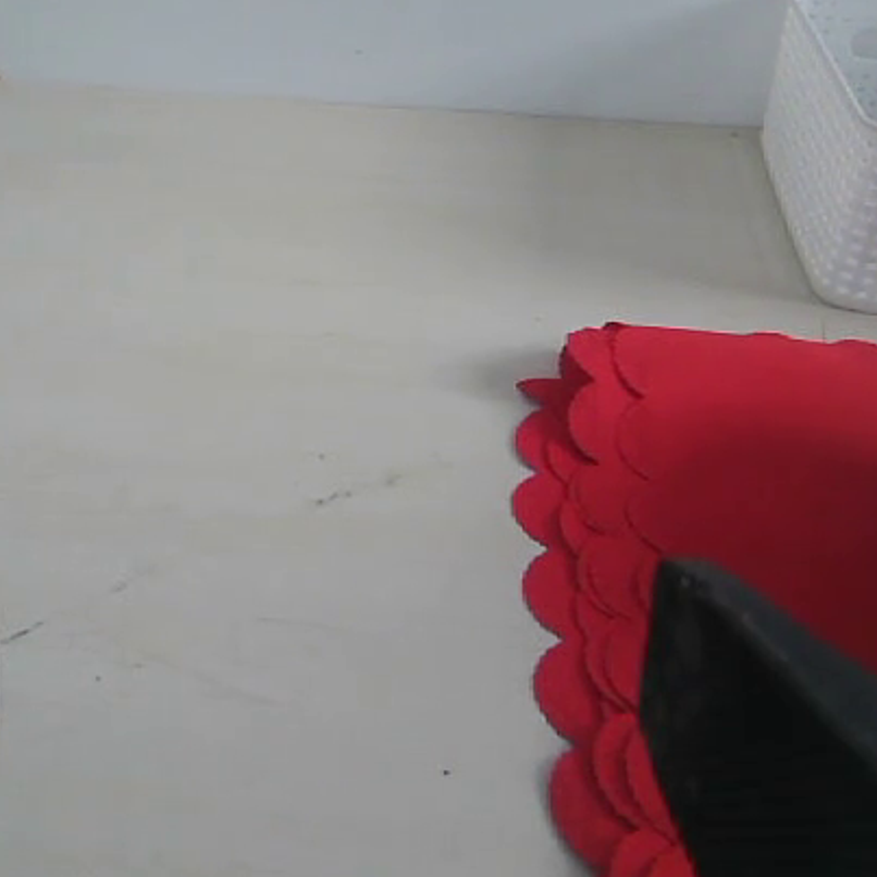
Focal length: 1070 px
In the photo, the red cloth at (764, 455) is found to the right of the gripper.
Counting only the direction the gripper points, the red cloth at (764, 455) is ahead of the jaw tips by 21.5 cm.
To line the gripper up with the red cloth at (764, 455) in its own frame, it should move 14.3 cm to the right and 8.4 cm down.
